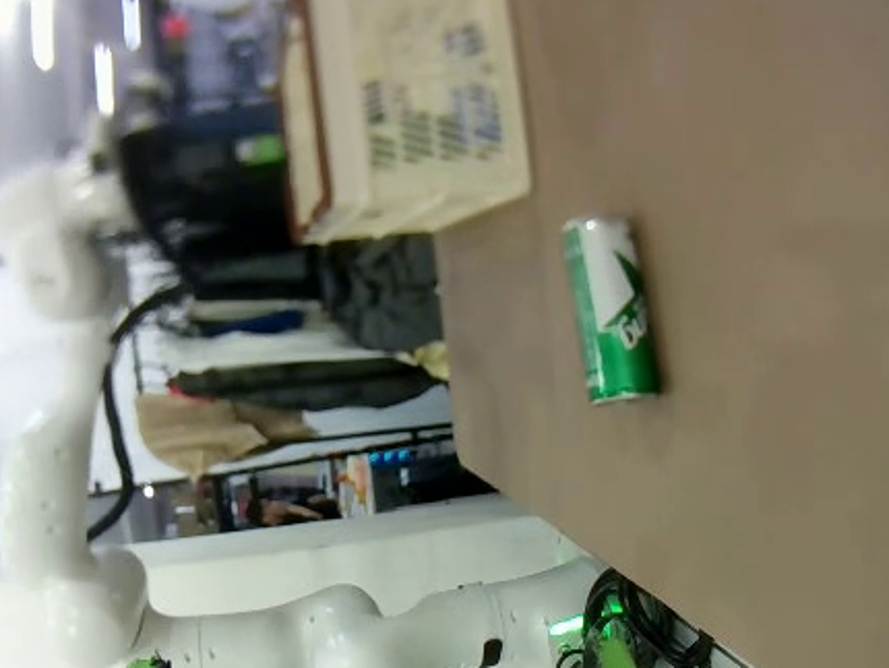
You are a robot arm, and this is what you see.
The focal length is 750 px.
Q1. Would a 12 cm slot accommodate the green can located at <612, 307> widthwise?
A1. Yes.

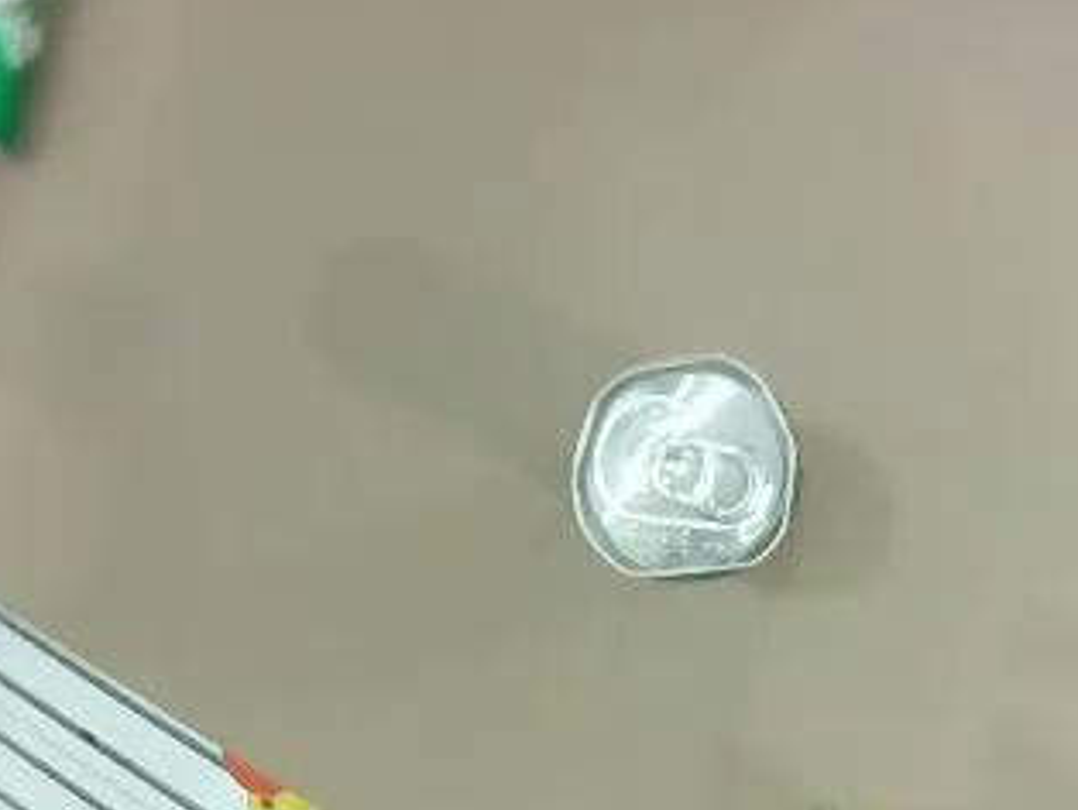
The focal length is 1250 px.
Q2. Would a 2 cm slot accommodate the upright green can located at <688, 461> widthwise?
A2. No.

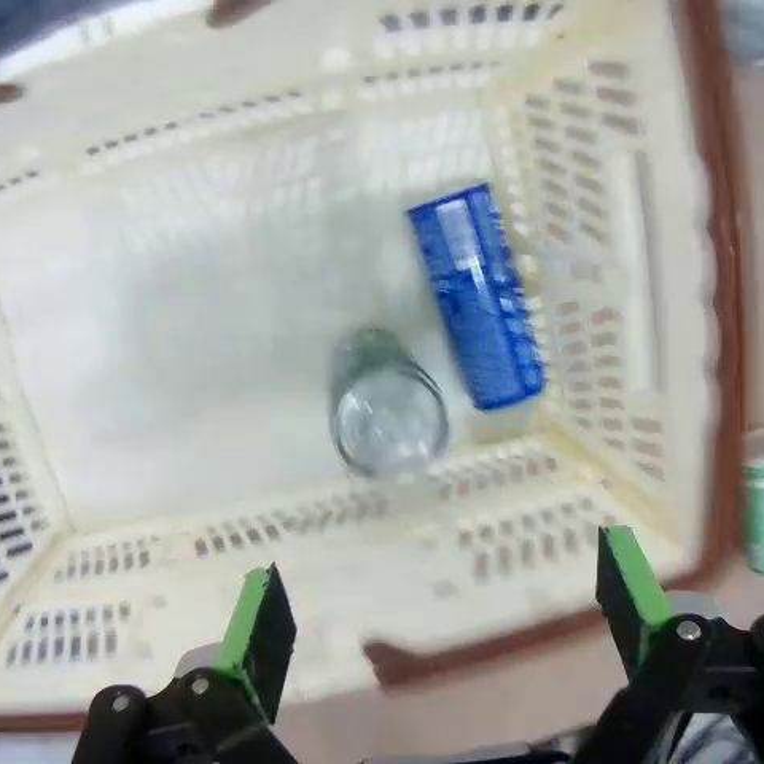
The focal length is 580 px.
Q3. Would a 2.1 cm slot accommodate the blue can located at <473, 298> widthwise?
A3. No.

